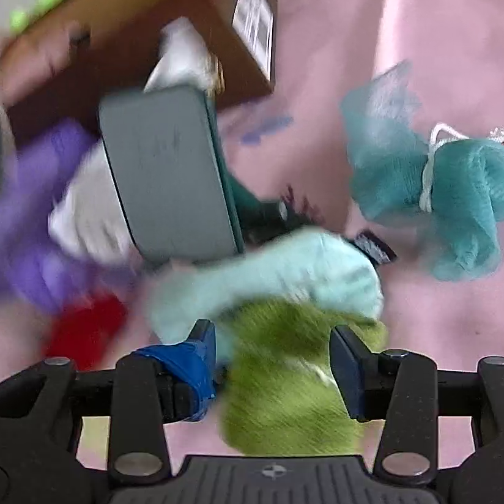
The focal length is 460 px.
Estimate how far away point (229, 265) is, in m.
0.178
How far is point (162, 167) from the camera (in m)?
0.192
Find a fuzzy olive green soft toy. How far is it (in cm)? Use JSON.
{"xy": [289, 391], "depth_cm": 17.2}
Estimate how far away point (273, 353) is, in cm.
17.9
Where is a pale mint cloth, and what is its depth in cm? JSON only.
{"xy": [276, 281], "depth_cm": 17.7}
